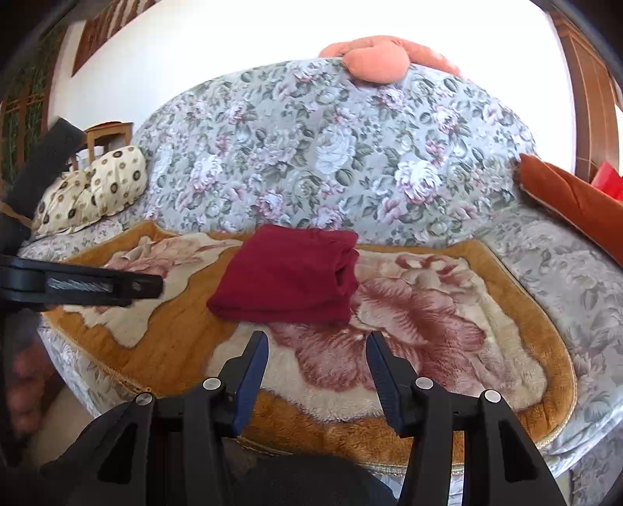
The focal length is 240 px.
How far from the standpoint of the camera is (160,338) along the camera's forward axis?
269mm

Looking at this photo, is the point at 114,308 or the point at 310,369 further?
the point at 114,308

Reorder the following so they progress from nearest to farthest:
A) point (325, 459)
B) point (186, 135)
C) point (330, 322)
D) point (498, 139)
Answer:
1. point (325, 459)
2. point (330, 322)
3. point (498, 139)
4. point (186, 135)

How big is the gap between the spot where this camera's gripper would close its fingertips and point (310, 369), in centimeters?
12.5

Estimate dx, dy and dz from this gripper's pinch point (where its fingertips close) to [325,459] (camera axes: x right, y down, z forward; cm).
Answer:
(0.9, 11.1, 2.3)

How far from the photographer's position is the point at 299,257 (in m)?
0.33

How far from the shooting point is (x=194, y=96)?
0.57 meters

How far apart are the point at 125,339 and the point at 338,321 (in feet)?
1.00

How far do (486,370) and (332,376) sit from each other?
0.581 feet

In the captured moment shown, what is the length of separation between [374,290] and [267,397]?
22.8cm

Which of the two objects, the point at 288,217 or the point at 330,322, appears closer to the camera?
the point at 330,322

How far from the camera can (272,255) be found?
0.35 metres

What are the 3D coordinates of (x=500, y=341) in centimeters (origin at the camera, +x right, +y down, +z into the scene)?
(24.6, 8.5, 23.8)

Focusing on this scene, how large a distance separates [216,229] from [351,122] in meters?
0.48

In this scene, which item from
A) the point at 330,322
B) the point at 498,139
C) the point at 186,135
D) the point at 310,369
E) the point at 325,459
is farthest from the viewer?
the point at 186,135

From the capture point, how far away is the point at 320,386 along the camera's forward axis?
0.719 ft

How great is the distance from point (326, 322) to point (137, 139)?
3.304ft

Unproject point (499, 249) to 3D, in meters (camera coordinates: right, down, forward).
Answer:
(0.391, -0.057, 0.392)

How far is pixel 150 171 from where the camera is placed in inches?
25.99

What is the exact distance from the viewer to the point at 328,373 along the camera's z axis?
23.2 centimetres

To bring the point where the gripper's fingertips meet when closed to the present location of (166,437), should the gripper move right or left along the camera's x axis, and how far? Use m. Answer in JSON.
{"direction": "left", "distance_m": 0.053}

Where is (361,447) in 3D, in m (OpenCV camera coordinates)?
(0.041, 0.146, 0.165)

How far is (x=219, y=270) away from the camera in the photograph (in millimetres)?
438

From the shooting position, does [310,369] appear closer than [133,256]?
Yes

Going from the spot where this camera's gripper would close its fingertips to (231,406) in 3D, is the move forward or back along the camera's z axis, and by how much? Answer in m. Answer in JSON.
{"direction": "back", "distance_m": 0.060}

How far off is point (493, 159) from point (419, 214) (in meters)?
0.30

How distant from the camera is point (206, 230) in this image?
0.65 meters
